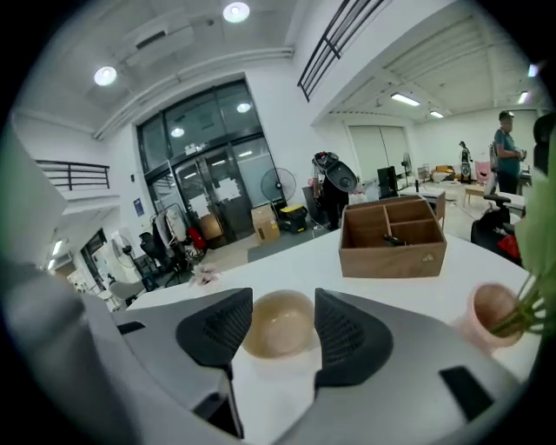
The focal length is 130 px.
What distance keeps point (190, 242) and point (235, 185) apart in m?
1.937

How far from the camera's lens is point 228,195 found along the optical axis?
341.1 cm

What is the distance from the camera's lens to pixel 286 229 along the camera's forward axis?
3.197 metres

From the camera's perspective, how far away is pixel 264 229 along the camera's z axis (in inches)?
111.99

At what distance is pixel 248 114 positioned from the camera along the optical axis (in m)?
3.093

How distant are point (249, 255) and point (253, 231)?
1.332 meters

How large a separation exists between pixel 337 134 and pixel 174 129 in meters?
4.929

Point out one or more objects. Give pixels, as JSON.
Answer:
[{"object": "wooden box", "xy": [392, 238]}, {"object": "pink pot", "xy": [495, 315]}]

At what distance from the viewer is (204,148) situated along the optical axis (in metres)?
2.939

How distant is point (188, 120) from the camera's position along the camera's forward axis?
2783 millimetres

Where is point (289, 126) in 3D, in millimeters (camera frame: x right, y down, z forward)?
(190, -2690, 3089)

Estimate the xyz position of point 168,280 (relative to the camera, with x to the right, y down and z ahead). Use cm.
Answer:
(-261.9, 125.0, 233.2)

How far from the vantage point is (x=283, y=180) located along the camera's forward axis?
3343 mm

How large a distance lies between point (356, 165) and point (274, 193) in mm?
2814

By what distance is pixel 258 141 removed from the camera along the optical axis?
3.268 metres
